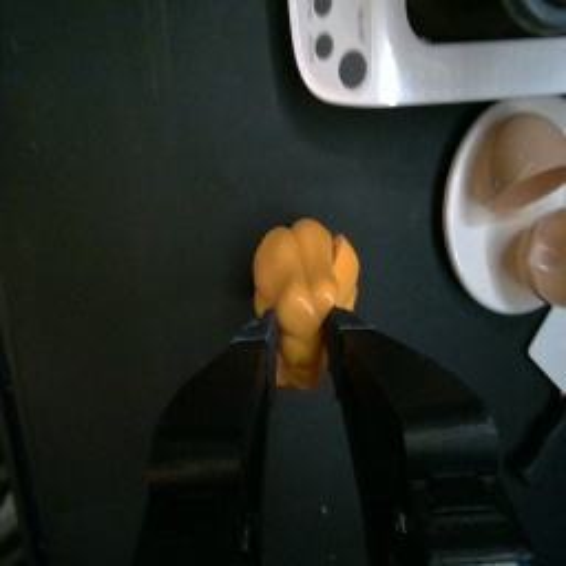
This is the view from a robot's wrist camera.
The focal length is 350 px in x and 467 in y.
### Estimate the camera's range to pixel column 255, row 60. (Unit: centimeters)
19.7

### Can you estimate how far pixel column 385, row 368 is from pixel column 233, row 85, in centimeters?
15.7

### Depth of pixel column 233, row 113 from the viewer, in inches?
7.8

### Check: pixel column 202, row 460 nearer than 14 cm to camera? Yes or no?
Yes.

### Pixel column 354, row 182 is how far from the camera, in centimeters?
21.0

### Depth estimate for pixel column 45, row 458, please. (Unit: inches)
8.2

